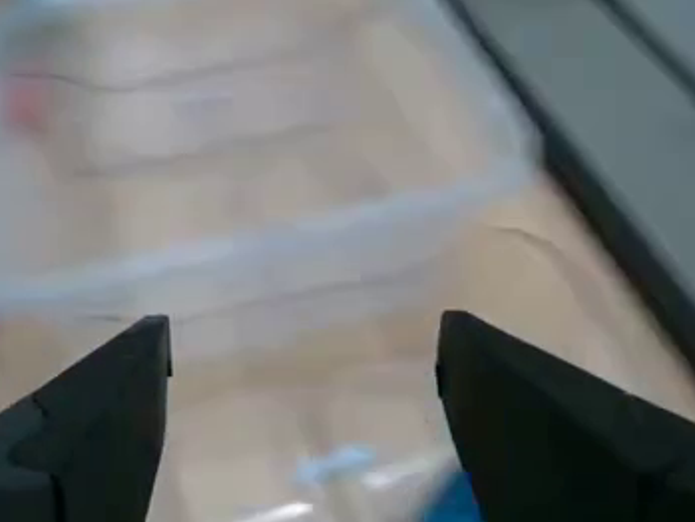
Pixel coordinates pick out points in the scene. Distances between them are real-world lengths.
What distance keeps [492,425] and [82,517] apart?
0.054 meters

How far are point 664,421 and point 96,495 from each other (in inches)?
2.37

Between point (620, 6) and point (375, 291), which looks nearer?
point (375, 291)

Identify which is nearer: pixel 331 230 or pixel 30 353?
pixel 331 230

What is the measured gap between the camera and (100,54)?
35.8cm

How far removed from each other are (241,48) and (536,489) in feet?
1.164

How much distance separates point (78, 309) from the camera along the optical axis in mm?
251

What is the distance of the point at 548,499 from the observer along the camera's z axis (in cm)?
8.0

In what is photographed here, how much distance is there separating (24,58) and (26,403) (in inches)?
13.05

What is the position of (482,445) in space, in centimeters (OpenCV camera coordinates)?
(1.8, 2.5, 9.4)

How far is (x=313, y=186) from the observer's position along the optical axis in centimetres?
46.1

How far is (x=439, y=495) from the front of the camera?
355mm

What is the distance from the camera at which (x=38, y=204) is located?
1.404 ft

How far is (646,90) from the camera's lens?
1641mm

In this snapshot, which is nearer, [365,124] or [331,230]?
[331,230]

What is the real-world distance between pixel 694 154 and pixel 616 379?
1.316 m

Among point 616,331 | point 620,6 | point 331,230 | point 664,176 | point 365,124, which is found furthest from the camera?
point 620,6

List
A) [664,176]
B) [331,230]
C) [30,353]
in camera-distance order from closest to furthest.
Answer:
[331,230] → [30,353] → [664,176]

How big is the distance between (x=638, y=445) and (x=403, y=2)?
34.1 centimetres

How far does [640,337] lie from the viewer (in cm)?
42.3

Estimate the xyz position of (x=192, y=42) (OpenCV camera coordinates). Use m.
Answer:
(-0.094, -0.132, 0.373)

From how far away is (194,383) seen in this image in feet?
1.234

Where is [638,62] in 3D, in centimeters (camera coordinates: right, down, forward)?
(70.1, -49.0, 169.2)
